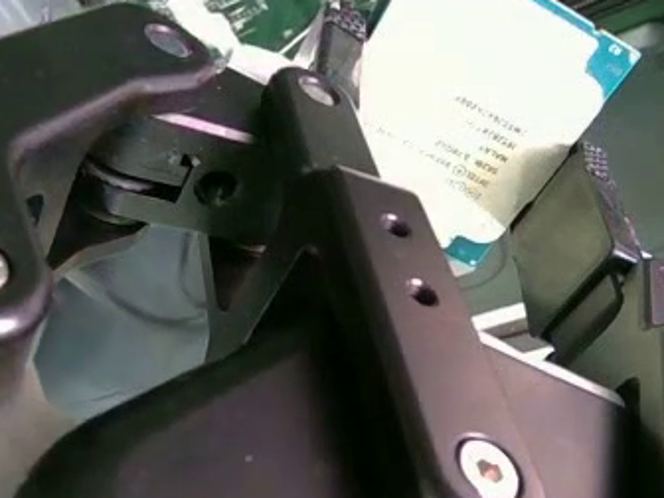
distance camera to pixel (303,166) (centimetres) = 11
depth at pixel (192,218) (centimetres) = 13
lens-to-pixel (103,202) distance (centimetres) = 12
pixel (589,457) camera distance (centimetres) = 9
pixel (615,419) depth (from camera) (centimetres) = 10
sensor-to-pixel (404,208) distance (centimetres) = 10
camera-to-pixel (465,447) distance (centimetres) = 8
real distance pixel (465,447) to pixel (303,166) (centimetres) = 5
